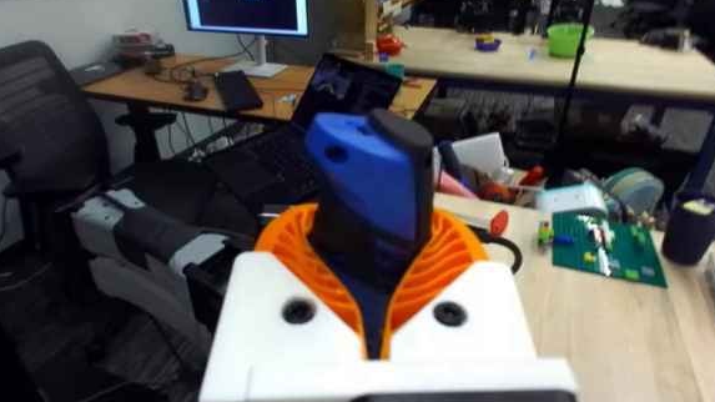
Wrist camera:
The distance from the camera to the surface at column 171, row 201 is 5.4 ft.
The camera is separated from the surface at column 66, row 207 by 1.6 ft.
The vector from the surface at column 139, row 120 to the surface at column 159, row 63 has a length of 1.0 ft.
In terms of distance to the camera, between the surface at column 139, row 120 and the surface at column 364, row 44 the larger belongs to the surface at column 364, row 44.
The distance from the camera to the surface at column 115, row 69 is 6.6 ft.
